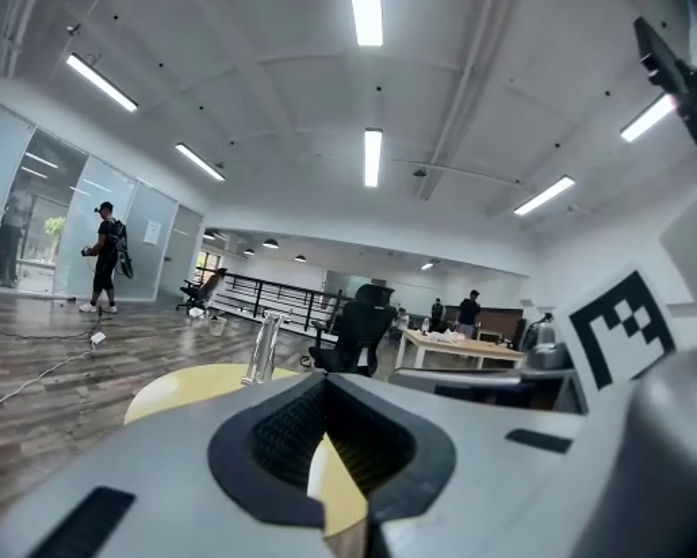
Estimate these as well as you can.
Taking 2 meters as the threshold, is the spot at pixel (493, 245) beyond it from the camera?
Answer:
yes
Say the depth of the spot at pixel (371, 268).
Answer:
Roughly 5.76 meters from the viewpoint.
Between the spot at pixel (485, 164) and the spot at pixel (310, 214), how much farther out is the latter?
Answer:
Approximately 1.52 meters.
